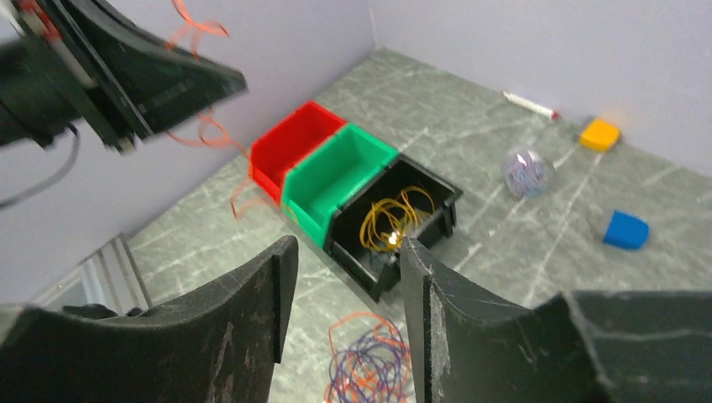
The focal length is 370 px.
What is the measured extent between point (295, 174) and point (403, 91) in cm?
31.5

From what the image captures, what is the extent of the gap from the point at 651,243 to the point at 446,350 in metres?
0.523

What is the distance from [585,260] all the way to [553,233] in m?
0.051

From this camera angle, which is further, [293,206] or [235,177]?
[235,177]

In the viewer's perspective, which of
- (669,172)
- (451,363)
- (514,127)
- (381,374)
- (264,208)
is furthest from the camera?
(264,208)

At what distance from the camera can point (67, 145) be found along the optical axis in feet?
1.924

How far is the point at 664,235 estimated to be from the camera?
45.7 cm

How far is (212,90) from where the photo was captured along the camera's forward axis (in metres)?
0.278

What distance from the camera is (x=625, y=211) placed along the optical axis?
487mm

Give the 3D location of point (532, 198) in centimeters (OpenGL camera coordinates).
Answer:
(25.1, 0.2, -53.5)

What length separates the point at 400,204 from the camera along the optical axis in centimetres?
53.7

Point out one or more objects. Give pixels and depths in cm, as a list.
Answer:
- red bin (294, 143): 70.0 cm

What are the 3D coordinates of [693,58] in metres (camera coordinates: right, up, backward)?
(0.386, 0.165, -0.421)

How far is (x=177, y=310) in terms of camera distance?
72mm

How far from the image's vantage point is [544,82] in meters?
0.594

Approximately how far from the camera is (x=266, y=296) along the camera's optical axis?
10.1 cm

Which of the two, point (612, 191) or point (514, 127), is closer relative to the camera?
point (612, 191)

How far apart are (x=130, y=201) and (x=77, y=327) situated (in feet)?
2.562
